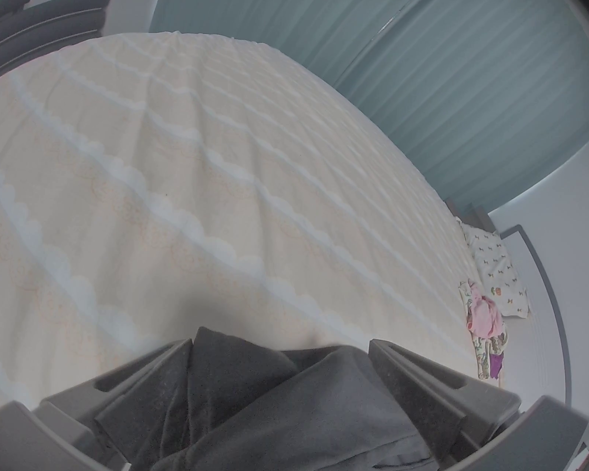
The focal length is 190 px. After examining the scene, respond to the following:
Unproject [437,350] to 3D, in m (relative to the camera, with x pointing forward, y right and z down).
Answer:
(0.243, 0.241, 0.182)

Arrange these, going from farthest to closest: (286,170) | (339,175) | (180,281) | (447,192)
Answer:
(447,192)
(339,175)
(286,170)
(180,281)

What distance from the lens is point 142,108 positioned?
148 millimetres

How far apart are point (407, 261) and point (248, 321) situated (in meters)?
0.290

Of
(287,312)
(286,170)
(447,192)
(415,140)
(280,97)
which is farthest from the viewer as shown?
(447,192)

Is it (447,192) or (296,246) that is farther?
(447,192)

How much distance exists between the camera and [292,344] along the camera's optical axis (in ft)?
0.411

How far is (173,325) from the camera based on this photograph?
90 millimetres

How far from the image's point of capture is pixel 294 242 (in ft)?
0.568

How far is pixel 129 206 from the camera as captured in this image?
0.104m

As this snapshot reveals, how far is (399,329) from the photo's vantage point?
0.204 meters

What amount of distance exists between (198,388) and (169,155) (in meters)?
0.172

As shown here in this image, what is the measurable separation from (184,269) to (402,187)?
575mm

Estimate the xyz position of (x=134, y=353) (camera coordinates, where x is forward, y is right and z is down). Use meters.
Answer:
(0.070, -0.085, 0.062)

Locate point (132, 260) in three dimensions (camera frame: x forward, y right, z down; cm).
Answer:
(9.2, -9.7, 1.3)

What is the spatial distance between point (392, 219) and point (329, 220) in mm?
187

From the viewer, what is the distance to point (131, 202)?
0.105 metres

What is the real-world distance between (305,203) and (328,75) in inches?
52.73

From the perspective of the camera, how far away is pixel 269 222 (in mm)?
167

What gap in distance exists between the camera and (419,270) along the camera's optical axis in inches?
12.47

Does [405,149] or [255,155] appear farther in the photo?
[405,149]

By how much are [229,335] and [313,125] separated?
385mm

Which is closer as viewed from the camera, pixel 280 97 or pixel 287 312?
pixel 287 312
